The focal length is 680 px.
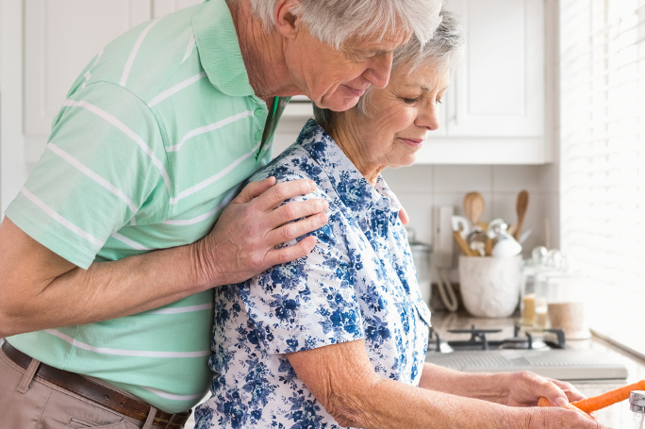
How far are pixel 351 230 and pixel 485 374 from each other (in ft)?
1.24

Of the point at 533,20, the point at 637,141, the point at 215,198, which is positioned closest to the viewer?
the point at 215,198

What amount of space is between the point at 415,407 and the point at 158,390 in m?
0.36

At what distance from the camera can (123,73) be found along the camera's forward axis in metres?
0.79

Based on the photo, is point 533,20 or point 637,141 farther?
point 533,20

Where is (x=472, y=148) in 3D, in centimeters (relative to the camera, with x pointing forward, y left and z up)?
(231, -51, 22)

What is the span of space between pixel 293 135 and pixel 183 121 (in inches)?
60.7

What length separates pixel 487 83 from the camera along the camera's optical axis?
89.4 inches

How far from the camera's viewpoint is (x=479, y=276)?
89.6 inches

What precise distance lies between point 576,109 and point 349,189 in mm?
1507

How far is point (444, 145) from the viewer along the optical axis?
7.55 ft

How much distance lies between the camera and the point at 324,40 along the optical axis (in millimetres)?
817

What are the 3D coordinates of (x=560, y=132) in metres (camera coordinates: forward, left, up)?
(2.26, -0.79, 0.27)

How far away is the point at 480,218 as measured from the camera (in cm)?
256

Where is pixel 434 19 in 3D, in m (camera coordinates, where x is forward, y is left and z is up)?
(0.85, -0.14, 0.24)

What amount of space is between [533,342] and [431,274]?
0.67 metres

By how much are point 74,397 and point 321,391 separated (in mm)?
337

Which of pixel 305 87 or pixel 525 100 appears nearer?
pixel 305 87

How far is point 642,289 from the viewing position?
1.73 m

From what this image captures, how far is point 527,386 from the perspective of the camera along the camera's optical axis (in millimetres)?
1012

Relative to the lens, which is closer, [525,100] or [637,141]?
[637,141]

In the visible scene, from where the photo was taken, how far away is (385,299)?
89 cm

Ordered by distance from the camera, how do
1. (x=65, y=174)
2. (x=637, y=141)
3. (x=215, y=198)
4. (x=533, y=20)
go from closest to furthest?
(x=65, y=174) → (x=215, y=198) → (x=637, y=141) → (x=533, y=20)
